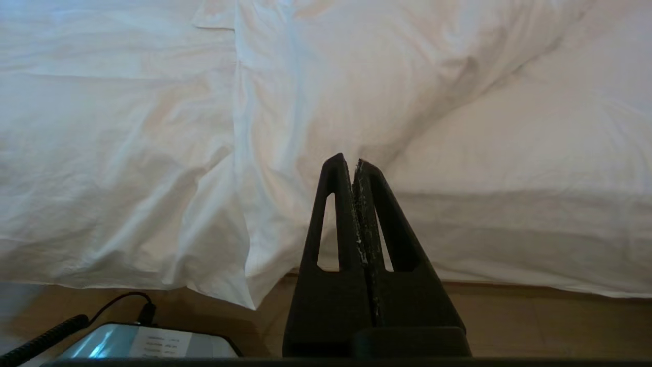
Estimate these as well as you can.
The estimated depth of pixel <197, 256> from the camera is 404 millimetres.
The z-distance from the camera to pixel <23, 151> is 406 millimetres.
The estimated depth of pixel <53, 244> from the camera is 431 millimetres.
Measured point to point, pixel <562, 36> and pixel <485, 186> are 307 millimetres apart.
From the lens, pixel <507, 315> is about 769 millimetres away.
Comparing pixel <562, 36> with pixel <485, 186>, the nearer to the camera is pixel <485, 186>.
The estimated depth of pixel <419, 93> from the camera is 362 millimetres.
